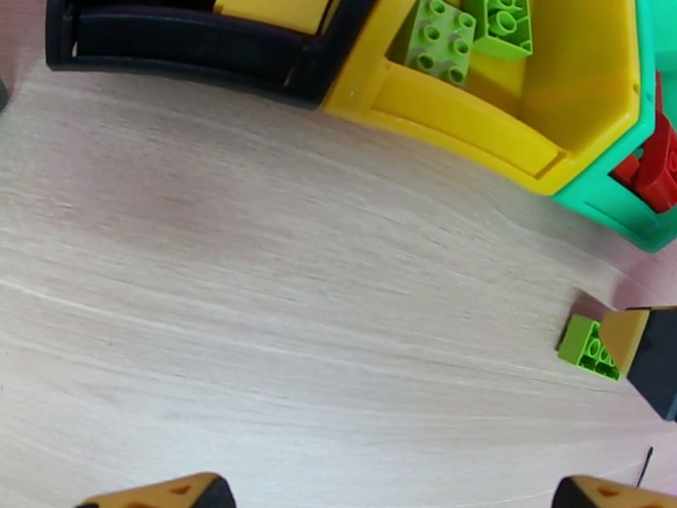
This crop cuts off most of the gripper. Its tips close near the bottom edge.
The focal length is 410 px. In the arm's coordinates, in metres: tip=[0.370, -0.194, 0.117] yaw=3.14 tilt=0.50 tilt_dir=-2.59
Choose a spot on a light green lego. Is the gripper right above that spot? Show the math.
Light green lego: at (503, 21)
Spot straight below the gripper: (295, 360)
Offset right in the image: about 0.103 m
Offset up in the image: about 0.174 m
Image right, in the arm's axes = (cos(yaw), sin(yaw)) = (cos(3.14), sin(3.14)) = (-1.000, 0.002)
Image up, in the arm's axes = (-sin(yaw), cos(yaw)) = (-0.002, -1.000)
Move = offset right * image right + offset up * image up = 0.103 * (-1.000, 0.002) + 0.174 * (-0.002, -1.000) = (-0.103, -0.174) m
Target = tip + move = (0.370, -0.194) + (-0.103, -0.174) = (0.267, -0.368) m
Distance to move = sqrt((-0.103)^2 + (-0.174)^2) = 0.202 m
Lined up (within 0.02 m)? 0.202 >= 0.02, so no
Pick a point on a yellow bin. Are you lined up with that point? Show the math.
Yellow bin: at (536, 117)
Spot straight below the gripper: (295, 360)
Offset right in the image: about 0.123 m
Offset up in the image: about 0.121 m
Image right, in the arm's axes = (cos(yaw), sin(yaw)) = (cos(3.14), sin(3.14)) = (-1.000, 0.002)
Image up, in the arm's axes = (-sin(yaw), cos(yaw)) = (-0.002, -1.000)
Move = offset right * image right + offset up * image up = 0.123 * (-1.000, 0.002) + 0.121 * (-0.002, -1.000) = (-0.123, -0.121) m
Target = tip + move = (0.370, -0.194) + (-0.123, -0.121) = (0.247, -0.315) m
Distance to move = sqrt((-0.123)^2 + (-0.121)^2) = 0.173 m
Lined up (within 0.02 m)? 0.173 >= 0.02, so no
